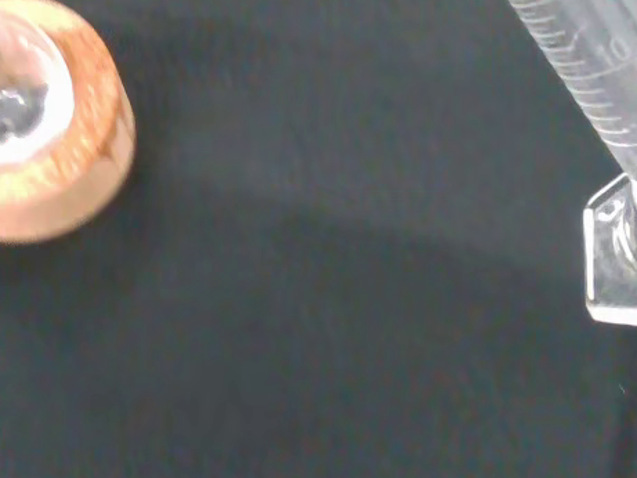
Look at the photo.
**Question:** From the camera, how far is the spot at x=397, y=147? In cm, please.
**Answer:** 30.8 cm

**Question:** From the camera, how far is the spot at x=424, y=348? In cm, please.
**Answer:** 28.2 cm

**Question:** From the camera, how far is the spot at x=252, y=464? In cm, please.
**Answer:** 26.7 cm

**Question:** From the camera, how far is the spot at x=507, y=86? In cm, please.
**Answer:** 31.7 cm

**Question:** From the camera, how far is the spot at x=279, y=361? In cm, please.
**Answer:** 27.9 cm

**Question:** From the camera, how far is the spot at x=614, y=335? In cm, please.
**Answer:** 28.6 cm

